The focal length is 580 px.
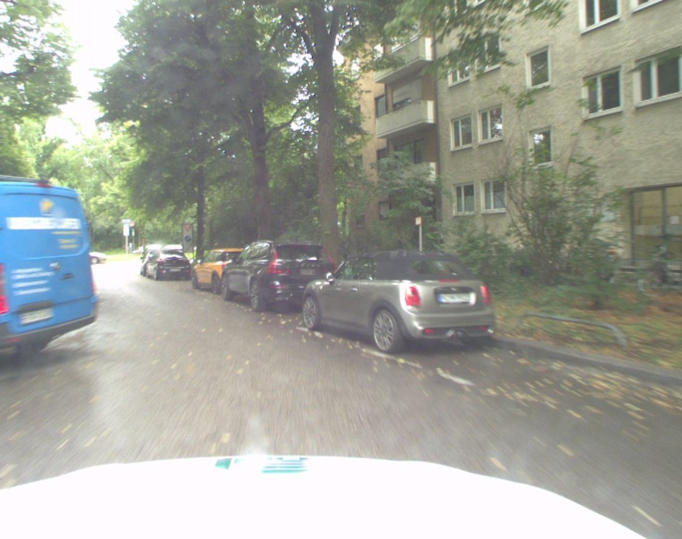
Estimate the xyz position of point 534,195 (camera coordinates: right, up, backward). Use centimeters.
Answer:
(459, 181, -1492)

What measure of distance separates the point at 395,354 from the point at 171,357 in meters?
3.04

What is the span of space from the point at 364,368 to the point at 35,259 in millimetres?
4170

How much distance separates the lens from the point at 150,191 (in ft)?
99.7

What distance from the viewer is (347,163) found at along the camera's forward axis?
2762 cm

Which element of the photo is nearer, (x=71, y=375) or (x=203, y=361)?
(x=71, y=375)

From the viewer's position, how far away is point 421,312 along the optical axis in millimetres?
8100

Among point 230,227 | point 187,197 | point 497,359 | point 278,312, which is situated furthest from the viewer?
point 187,197

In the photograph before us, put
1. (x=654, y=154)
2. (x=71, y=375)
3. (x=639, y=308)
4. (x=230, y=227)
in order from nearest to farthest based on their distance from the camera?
(x=71, y=375) → (x=639, y=308) → (x=654, y=154) → (x=230, y=227)

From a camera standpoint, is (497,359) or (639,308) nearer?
(497,359)

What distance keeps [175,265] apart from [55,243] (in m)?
19.9

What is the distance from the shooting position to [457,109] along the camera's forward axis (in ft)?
82.9

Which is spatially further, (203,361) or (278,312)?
(278,312)

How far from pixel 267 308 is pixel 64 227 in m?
6.76

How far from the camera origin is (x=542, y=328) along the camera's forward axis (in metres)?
9.25

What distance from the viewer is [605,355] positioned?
7.71 metres

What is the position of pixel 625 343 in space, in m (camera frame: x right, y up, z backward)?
(3.57, -0.91, -8.12)

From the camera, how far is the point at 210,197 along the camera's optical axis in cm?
3182

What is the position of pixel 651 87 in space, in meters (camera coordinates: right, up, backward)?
(8.92, 5.33, -18.26)

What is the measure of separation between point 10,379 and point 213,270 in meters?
12.0

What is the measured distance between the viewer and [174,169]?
3118 centimetres

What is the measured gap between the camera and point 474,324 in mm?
8466

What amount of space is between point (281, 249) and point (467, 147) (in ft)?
47.7
